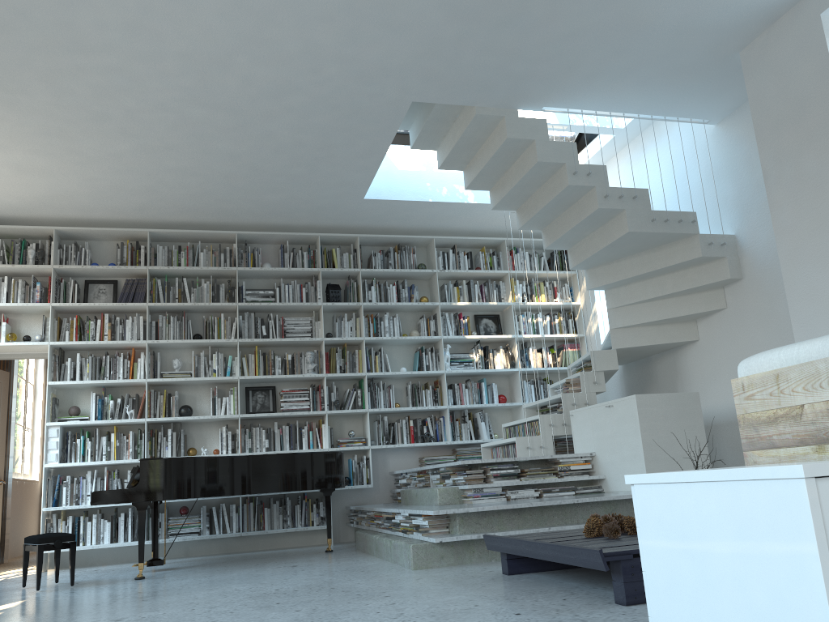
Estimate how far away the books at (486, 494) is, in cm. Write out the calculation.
Edges: (462, 495), (505, 493)
Actual span ≈ 31.5 cm
Apparent span = √((505 − 462)² + (495 − 493)²) = 43 px
Focal length ≈ 720 px
Distance from the camera = focal length × actual span / apparent span = 720 × 31.5 / 43 = 527.4 cm
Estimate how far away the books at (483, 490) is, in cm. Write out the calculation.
Edges: (463, 492), (502, 488)
Actual span ≈ 28.2 cm
Apparent span = √((502 − 463)² + (492 − 488)²) = 39 px
Distance from the camera = focal length × actual span / apparent span = 720 × 28.2 / 39 = 520.6 cm
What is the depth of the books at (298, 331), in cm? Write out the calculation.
Edges: (285, 331), (311, 330)
Actual span ≈ 27.5 cm
Apparent span = √((311 − 285)² + (331 − 330)²) = 26 px
Distance from the camera = focal length × actual span / apparent span = 720 × 27.5 / 26 = 761.5 cm
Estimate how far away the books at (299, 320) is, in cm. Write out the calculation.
Edges: (284, 320), (311, 320)
Actual span ≈ 28.5 cm
Apparent span = 311 − 284 = 27 px
Distance from the camera = focal length × actual span / apparent span = 720 × 28.5 / 27 = 760.0 cm
